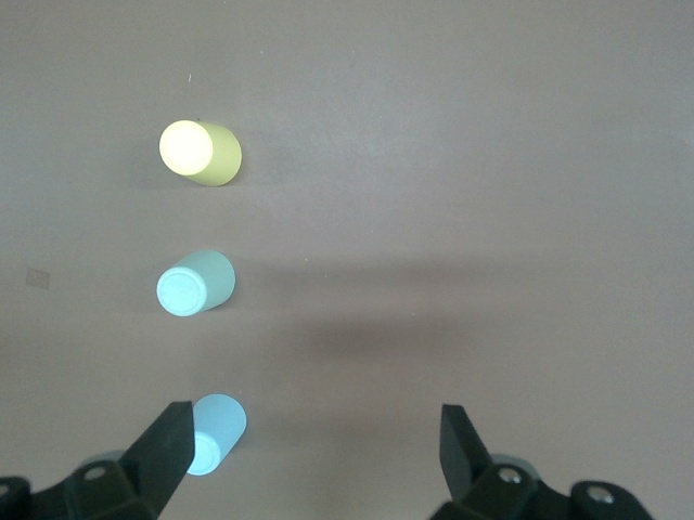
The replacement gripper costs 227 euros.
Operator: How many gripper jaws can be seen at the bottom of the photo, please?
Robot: Two jaws
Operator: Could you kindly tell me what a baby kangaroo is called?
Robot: A joey
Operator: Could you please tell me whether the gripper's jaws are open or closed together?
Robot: The gripper's jaws are open, with a wide gap between them.
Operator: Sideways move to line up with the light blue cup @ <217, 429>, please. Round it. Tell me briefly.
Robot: It comes to 15 cm left.
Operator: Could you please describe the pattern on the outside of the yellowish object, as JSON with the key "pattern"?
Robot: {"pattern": "plain"}
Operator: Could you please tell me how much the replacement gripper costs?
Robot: The replacement gripper costs 227 euros.
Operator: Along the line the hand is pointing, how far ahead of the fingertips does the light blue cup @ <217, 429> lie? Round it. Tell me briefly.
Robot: About 33 cm along the axis.
